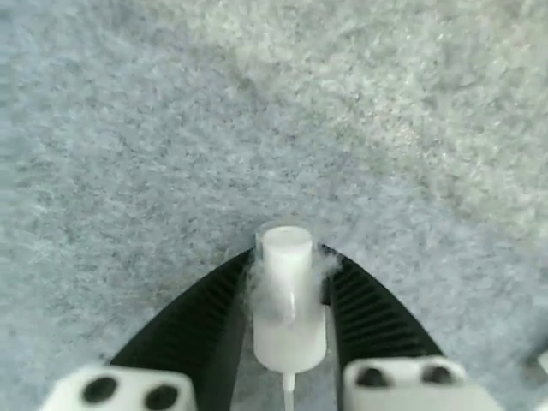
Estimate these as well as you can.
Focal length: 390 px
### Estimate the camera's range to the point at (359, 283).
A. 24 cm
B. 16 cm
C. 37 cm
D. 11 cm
D

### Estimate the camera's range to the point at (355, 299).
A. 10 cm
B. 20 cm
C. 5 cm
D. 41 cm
A

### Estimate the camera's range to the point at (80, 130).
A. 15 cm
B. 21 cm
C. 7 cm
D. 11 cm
D

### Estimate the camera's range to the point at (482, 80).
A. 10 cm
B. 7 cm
A

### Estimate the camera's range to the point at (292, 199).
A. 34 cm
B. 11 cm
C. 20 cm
B

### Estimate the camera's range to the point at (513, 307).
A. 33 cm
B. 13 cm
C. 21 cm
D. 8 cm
B

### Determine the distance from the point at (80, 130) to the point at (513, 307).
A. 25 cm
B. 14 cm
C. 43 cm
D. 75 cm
B

